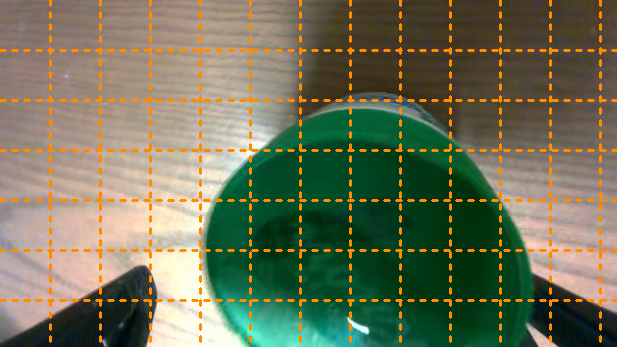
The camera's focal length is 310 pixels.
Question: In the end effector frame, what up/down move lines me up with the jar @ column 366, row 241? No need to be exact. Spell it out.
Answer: three centimetres up

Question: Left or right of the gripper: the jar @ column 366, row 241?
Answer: right

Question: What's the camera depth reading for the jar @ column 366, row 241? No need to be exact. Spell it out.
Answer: seven centimetres

